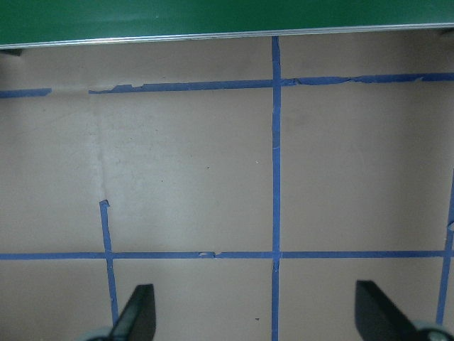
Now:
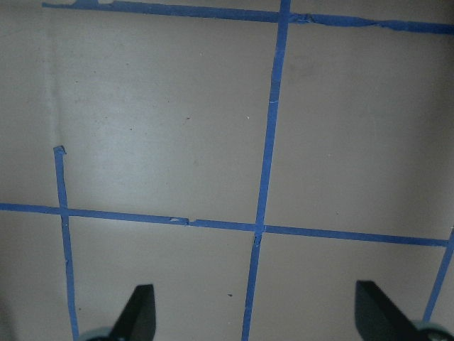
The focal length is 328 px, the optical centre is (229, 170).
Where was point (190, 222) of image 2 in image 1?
[216, 255]
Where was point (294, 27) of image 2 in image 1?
[285, 89]
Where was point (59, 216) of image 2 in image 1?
[104, 260]
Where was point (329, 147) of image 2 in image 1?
[327, 180]
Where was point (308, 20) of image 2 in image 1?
[296, 83]
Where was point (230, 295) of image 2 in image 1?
[257, 319]
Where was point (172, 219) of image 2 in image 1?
[200, 253]
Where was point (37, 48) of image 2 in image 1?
[85, 125]
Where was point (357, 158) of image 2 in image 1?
[351, 186]
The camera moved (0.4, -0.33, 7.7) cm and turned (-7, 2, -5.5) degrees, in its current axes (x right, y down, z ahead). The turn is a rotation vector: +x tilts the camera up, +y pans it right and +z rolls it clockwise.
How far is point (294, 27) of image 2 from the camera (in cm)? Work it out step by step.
Match in image 1: (285, 89)
Lens distortion: small
Corrected for the turn = (285, 89) rotated by (7, -2, 5.5) degrees = (285, 51)
Disparity in y = 51 - 27 = 24 px
Pixels from centre = 51 - 170 = -119 px
Depth = (focal length * move down - pixels from centre * move ahead) / disparity = (328 * (-0.33) - (-119) * 7.7) / 24 = (-108.24 - (-916.3)) / 24 = 808.06 / 24 = 33.7 cm
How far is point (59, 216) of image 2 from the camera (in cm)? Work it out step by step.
Match in image 1: (104, 260)
Lens distortion: small
Corrected for the turn = (104, 260) rotated by (7, -2, 5.5) degrees = (88, 206)
Disparity in x = 88 - 59 = 29 px
Pixels from centre = 88 - 229 = -141 px
Depth = (focal length * move right - pixels from centre * move ahead) / disparity = (328 * 0.4 - (-141) * 7.7) / 29 = (131.2 - (-1085.7)) / 29 = 1216.9 / 29 = 42.0 cm
